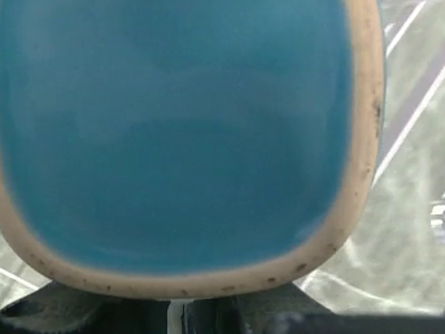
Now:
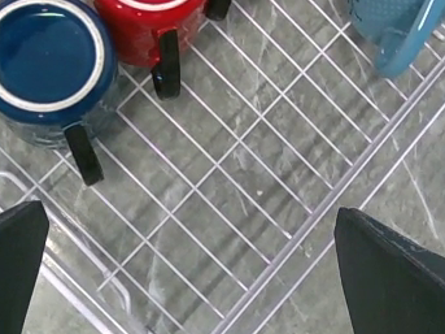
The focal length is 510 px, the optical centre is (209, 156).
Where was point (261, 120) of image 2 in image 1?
hidden
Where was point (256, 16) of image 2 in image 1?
hidden
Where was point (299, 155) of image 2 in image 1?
hidden
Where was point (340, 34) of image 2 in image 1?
hidden
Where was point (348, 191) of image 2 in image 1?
hidden
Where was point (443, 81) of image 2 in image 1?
hidden
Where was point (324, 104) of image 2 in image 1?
hidden
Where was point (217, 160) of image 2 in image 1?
hidden
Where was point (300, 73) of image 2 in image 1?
hidden
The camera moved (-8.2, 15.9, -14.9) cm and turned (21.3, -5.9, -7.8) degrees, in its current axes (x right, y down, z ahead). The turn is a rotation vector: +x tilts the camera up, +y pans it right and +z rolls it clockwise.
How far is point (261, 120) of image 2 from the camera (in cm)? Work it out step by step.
Match in image 1: hidden, so can't triangulate
Depth by eye ≈ 45.3 cm
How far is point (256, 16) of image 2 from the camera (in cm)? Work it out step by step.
Match in image 1: hidden, so can't triangulate
Depth by eye ≈ 46.6 cm
